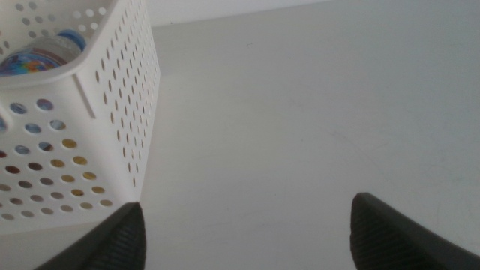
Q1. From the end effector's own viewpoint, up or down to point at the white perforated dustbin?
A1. up

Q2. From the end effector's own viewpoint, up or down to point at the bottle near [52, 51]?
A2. up

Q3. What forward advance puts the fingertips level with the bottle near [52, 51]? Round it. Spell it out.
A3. twenty-two centimetres

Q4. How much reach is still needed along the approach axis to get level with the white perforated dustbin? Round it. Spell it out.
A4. eleven centimetres

